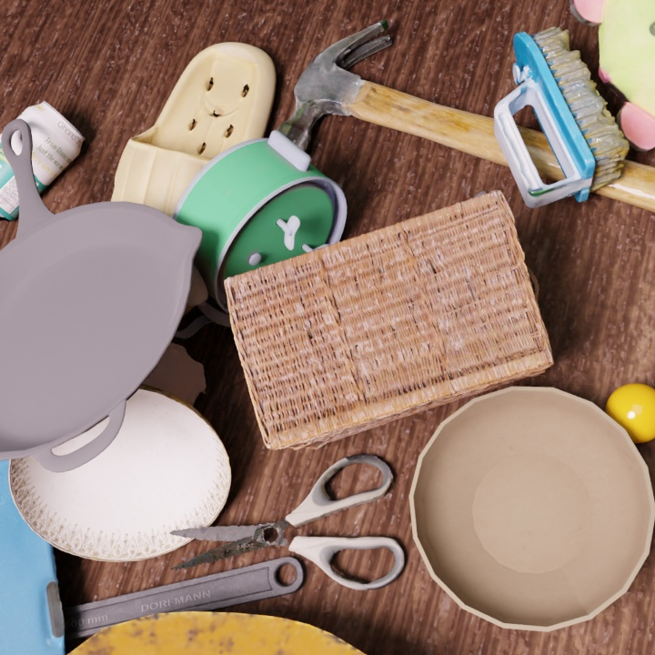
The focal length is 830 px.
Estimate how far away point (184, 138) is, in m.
0.635
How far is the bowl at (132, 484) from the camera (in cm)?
58.7
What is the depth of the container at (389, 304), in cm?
56.1
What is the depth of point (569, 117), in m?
0.577
